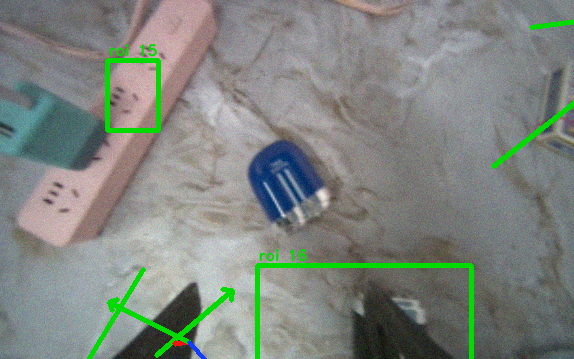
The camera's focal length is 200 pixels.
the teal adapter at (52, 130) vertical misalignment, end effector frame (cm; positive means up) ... +5.6
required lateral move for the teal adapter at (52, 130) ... left
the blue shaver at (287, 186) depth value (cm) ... 16.0
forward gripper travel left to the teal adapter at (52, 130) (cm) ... 6.2
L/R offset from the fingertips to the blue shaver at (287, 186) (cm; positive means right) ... +0.3
